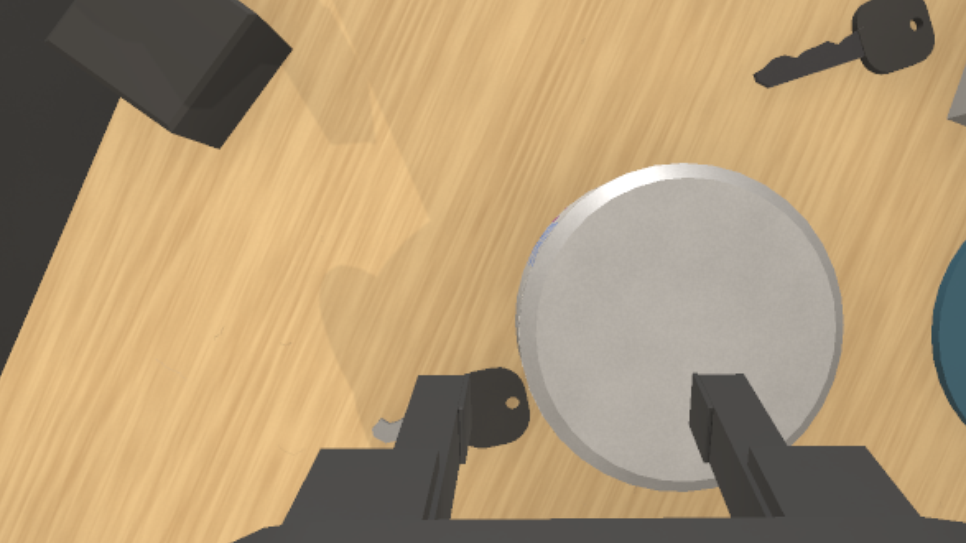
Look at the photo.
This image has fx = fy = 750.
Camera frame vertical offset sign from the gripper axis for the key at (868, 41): up
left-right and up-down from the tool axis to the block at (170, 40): 3.7 inches left, then 3.0 inches up
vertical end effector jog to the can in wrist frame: 0.4 inches up
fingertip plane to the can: 1.0 inches
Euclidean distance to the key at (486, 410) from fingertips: 2.3 inches
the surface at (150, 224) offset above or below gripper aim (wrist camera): 1.0 inches up
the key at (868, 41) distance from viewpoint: 8.7 inches
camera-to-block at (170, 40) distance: 6.9 inches
